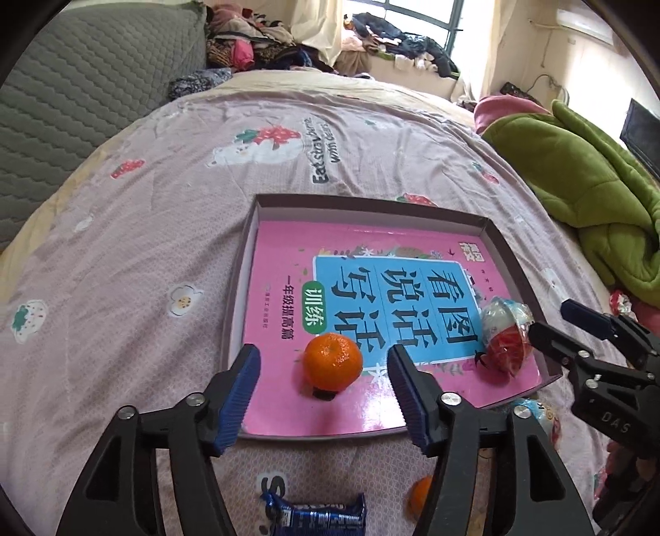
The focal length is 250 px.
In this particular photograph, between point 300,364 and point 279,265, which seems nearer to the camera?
point 300,364

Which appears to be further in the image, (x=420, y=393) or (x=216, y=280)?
(x=216, y=280)

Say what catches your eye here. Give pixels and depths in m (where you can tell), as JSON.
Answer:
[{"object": "mandarin", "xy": [333, 360], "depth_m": 0.155}, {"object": "wrapped chocolate egg", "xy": [505, 335], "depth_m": 0.168}, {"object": "blue snack packet", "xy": [313, 516]}, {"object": "shallow box", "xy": [511, 256], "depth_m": 0.250}, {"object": "grey headboard", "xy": [83, 90]}, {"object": "pink book", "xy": [281, 263], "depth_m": 0.234}]

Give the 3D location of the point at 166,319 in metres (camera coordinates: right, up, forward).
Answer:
(-0.133, -0.030, 0.180)

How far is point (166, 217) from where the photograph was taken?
0.822 feet

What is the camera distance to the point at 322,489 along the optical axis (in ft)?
0.419

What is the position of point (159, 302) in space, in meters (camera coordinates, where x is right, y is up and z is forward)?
(-0.145, -0.017, 0.187)

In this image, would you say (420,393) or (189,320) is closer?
(420,393)

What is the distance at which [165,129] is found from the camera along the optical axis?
0.404 m

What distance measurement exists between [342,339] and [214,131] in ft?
1.510

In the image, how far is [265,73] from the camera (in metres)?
0.977

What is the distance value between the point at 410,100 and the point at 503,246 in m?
0.955

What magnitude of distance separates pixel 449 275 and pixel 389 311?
0.091 meters

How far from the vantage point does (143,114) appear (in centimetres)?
58.7

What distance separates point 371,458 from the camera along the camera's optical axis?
142 millimetres

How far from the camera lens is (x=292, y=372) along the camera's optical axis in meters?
0.176

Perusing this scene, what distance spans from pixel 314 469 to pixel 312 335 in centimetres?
10.3

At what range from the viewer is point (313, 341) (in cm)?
16.4
